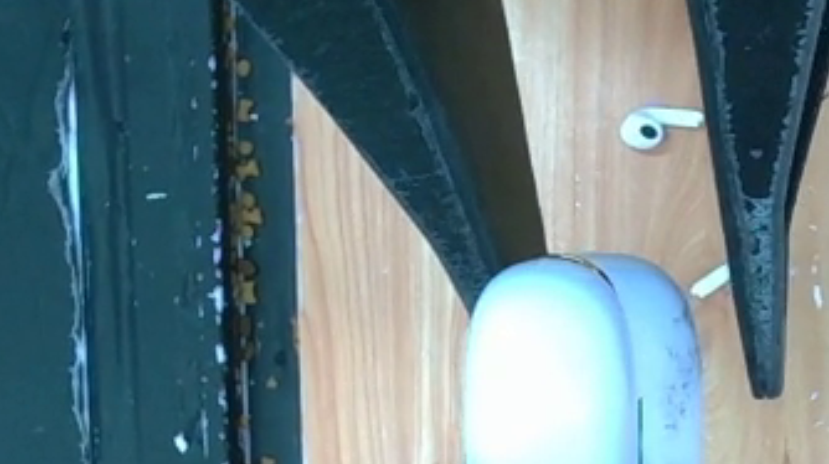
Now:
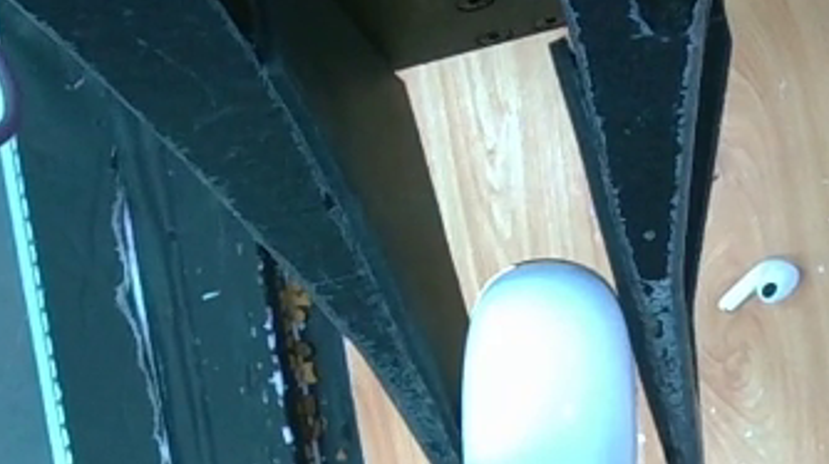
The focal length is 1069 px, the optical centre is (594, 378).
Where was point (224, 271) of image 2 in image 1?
[175, 173]
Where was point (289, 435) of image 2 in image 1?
[221, 354]
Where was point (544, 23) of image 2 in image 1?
moved
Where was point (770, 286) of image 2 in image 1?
hidden
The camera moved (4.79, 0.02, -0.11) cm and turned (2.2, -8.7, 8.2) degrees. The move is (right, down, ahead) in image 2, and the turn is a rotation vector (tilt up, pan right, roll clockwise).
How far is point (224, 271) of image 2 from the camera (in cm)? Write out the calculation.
Match in image 1: (175, 173)
Lens distortion: small
Without the rotation = (175, 173) rotated by (-2.2, 8.7, -8.2) degrees = (334, 271)
Disparity in x = 334 − 224 = 110 px
Pixels from centre = 334 − 594 = -260 px
Depth = (focal length × move right − pixels from centre × move ahead) ÷ disparity = (1069 × 4.79 − (-260) × (-0.11)) ÷ 110 = (5120.51 − 28.6) ÷ 110 = 5091.91 ÷ 110 = 46.3 cm
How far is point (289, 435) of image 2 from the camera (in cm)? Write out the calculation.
Match in image 1: (221, 354)
Lens distortion: small
Without the rotation = (221, 354) rotated by (-2.2, 8.7, -8.2) degrees = (398, 435)
Disparity in x = 398 − 289 = 109 px
Pixels from centre = 398 − 594 = -196 px
Depth = (focal length × move right − pixels from centre × move ahead) ÷ disparity = (1069 × 4.79 − (-196) × (-0.11)) ÷ 109 = (5120.51 − 21.56) ÷ 109 = 5098.95 ÷ 109 = 46.8 cm
